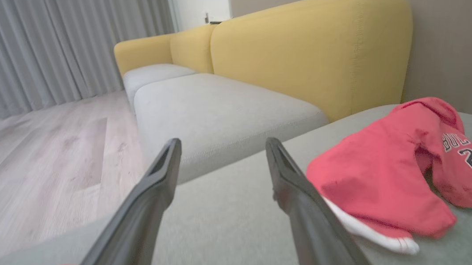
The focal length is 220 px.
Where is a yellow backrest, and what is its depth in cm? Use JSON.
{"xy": [319, 48], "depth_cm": 72.2}
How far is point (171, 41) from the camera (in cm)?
241.6
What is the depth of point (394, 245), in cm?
19.7
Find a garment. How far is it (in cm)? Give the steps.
Pixel: (366, 174)
Opposite edges: (369, 125), (441, 235)
Span in pixels = √((441 - 369)² + (235 - 125)²) = 131 px
True span ≈ 16.2 cm
Depth = focal length · true span / span in pixels = 220 · 16.2 / 131 = 27.2 cm
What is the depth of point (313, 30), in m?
0.727
